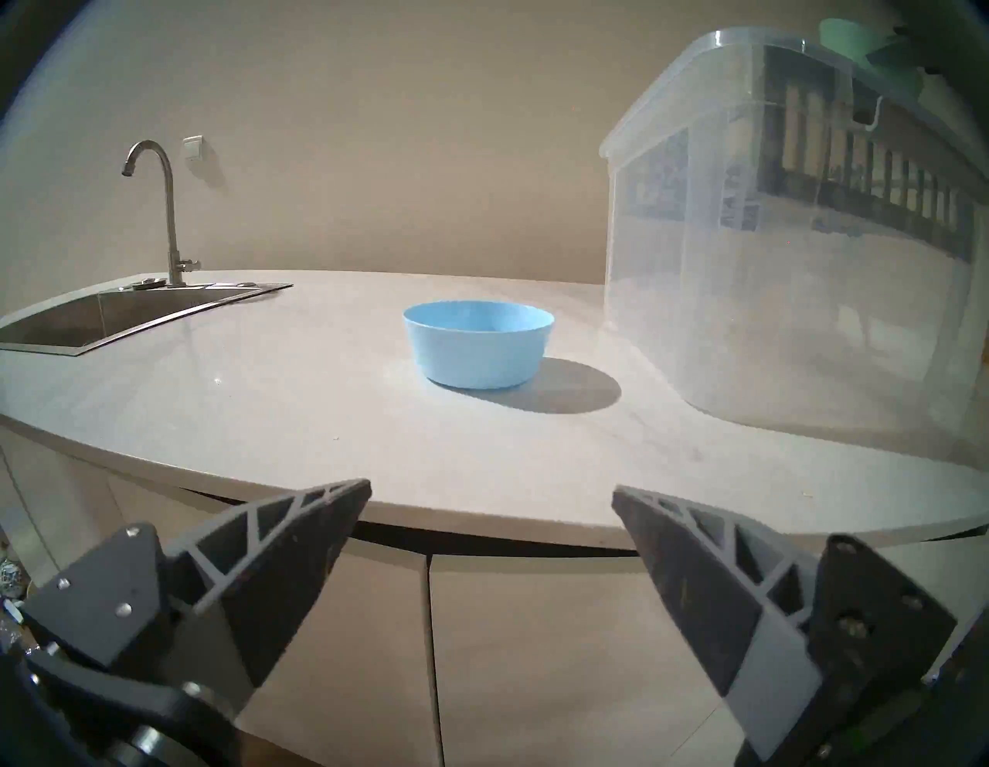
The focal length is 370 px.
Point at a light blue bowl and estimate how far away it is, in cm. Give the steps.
Position in the image: (468, 345)
Edge pixels: (411, 343), (544, 346)
Size in pixels = √((544 - 411)² + (346 - 343)²) = 133 px
True size ≈ 9.7 cm
Distance = focal length × true size / size in pixels = 370 × 9.7 / 133 = 27.0 cm
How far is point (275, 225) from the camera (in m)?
1.10
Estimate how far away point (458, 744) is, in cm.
17.9
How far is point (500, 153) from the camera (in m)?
1.02
